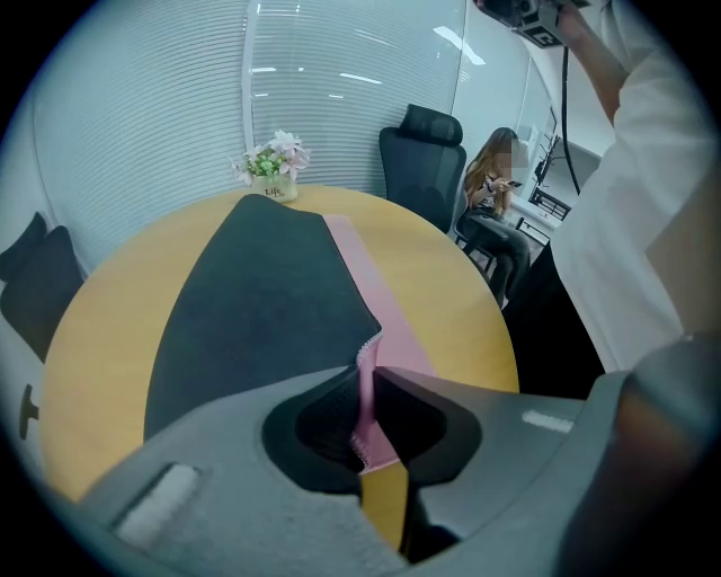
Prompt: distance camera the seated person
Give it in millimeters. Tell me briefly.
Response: I'd estimate 780 millimeters.

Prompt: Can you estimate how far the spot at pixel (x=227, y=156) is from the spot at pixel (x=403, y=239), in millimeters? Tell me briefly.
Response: 748 millimeters

